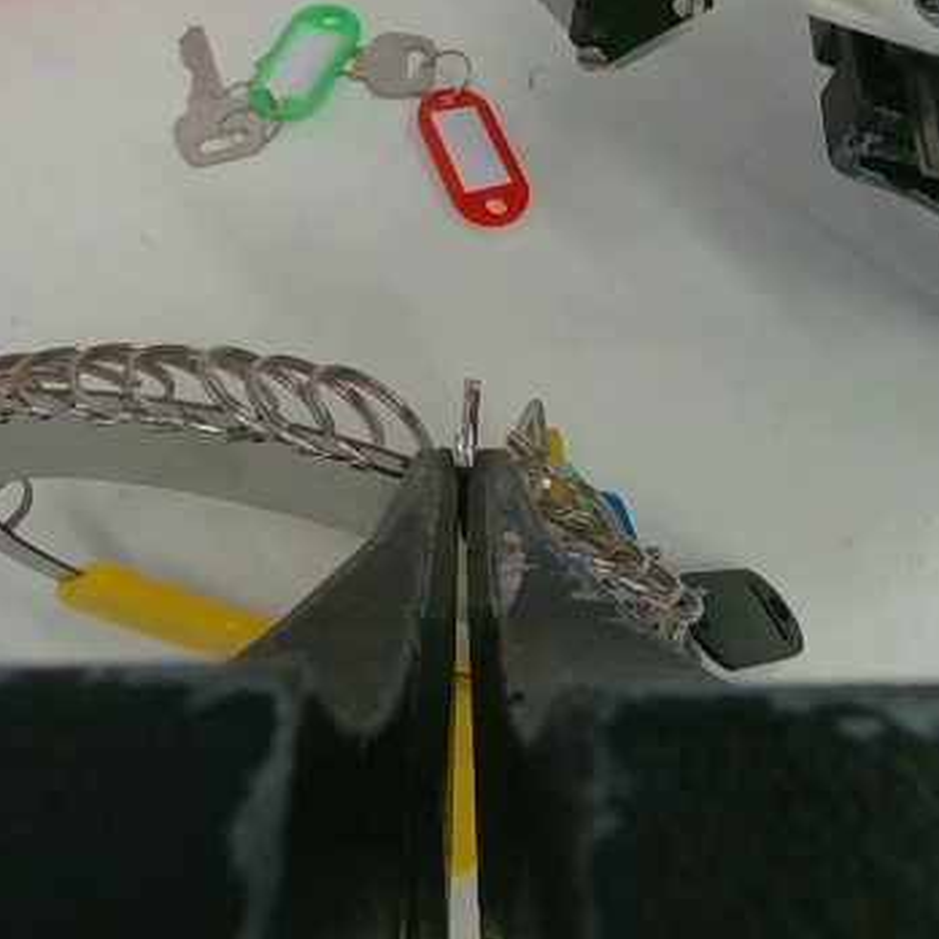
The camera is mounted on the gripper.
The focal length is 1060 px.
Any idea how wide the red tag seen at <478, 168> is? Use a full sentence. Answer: The width across the red tag seen at <478, 168> works out to 22 millimetres.
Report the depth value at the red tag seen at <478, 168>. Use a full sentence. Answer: The depth of the red tag seen at <478, 168> is 292 millimetres.
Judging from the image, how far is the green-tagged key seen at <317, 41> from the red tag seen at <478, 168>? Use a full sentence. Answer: The distance separating the green-tagged key seen at <317, 41> and the red tag seen at <478, 168> is roughly 66 millimetres.
